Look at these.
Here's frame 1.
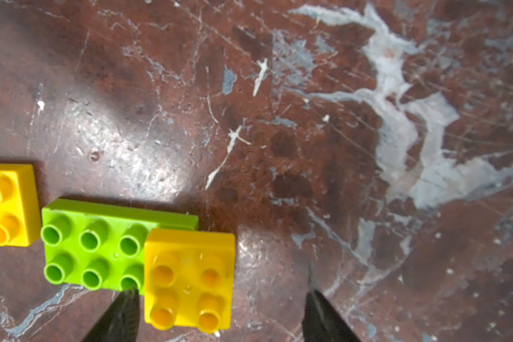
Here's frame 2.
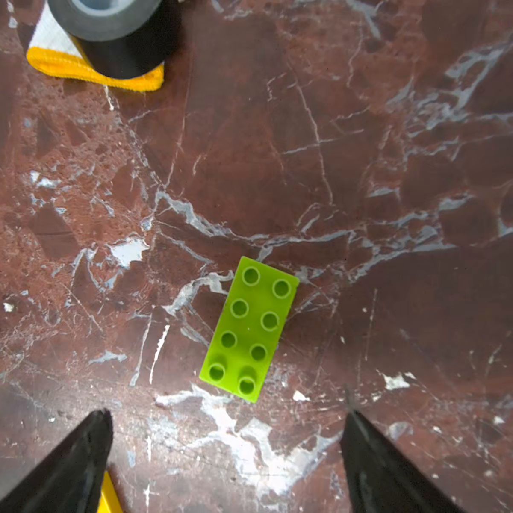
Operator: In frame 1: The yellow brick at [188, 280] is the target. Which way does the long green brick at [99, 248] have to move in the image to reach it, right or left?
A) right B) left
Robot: A
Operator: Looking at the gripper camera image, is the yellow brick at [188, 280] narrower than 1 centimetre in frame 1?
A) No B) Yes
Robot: A
